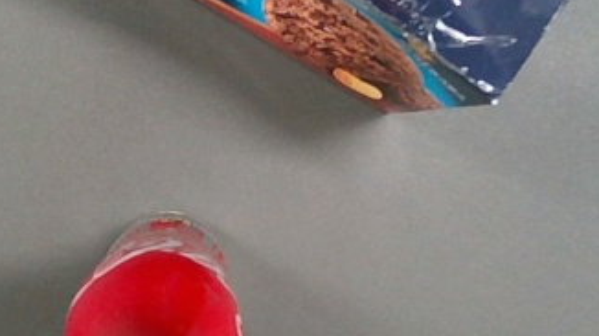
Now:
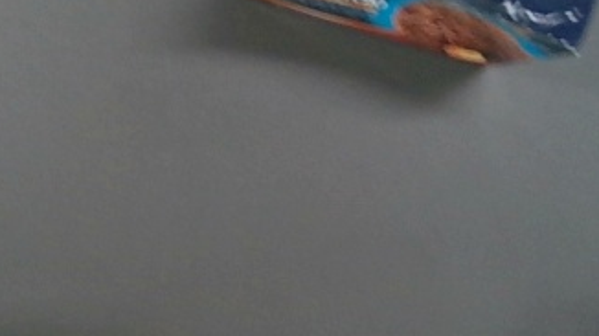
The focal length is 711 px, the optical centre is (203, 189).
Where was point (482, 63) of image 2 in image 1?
[381, 105]
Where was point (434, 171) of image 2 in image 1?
[288, 236]
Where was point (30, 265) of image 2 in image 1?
out of view
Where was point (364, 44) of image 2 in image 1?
[234, 42]
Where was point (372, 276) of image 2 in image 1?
out of view
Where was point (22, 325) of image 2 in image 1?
out of view
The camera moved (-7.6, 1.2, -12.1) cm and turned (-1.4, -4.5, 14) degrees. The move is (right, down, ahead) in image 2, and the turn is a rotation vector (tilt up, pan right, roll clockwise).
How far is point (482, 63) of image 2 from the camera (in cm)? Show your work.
In image 1: (381, 105)
Lens distortion: small
Without the rotation = (381, 105) rotated by (1.4, 4.5, -14) degrees = (413, 37)
Shift in x = 413 - 482 = -69 px
Pixels from centre = 413 - 203 = 210 px
Depth = (focal length · move right - pixels from centre · move ahead) / shift = (711 · (-7.6) - 210 · (-12.1)) / (-69) = (-5403.6 - (-2541)) / (-69) = -2862.6 / (-69) = 41.5 cm
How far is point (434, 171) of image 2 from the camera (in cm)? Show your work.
In image 1: (288, 236)
Lens distortion: small
Without the rotation = (288, 236) rotated by (1.4, 4.5, -14) degrees = (352, 190)
Shift in x = 352 - 434 = -82 px
Pixels from centre = 352 - 203 = 149 px
Depth = (focal length · move right - pixels from centre · move ahead) / shift = (711 · (-7.6) - 149 · (-12.1)) / (-82) = (-5403.6 - (-1802.9)) / (-82) = -3600.7 / (-82) = 43.9 cm
